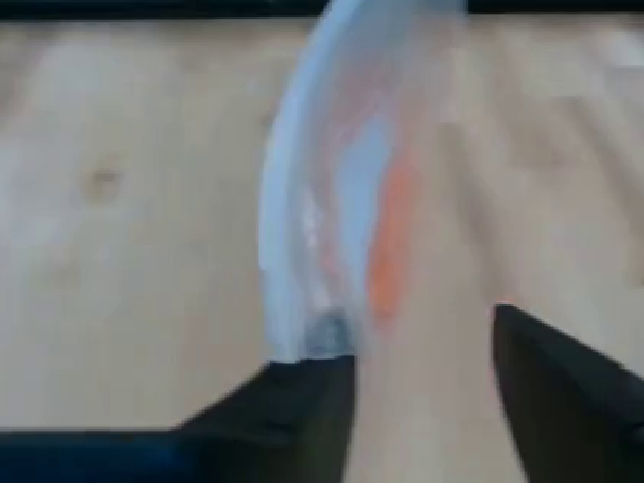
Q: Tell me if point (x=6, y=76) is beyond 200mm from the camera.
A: Yes.
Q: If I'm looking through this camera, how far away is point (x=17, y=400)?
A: 242mm.
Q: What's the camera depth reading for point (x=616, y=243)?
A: 280mm.
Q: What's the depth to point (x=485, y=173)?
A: 323mm.
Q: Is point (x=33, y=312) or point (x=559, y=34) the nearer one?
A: Point (x=33, y=312).
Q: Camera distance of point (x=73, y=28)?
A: 460mm.
